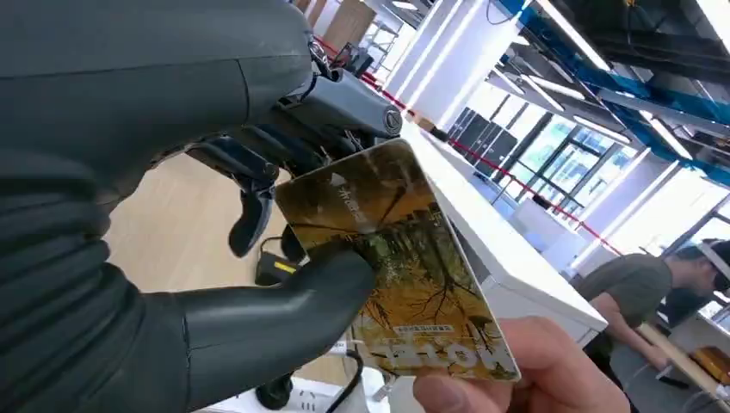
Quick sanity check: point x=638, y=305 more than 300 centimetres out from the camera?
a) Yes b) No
b
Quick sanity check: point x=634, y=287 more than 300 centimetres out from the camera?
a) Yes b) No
b
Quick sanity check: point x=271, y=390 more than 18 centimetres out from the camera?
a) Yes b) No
a
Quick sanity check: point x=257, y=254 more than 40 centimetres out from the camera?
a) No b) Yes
b
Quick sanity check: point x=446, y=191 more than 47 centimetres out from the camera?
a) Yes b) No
a
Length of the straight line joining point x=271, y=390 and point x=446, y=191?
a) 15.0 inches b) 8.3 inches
a
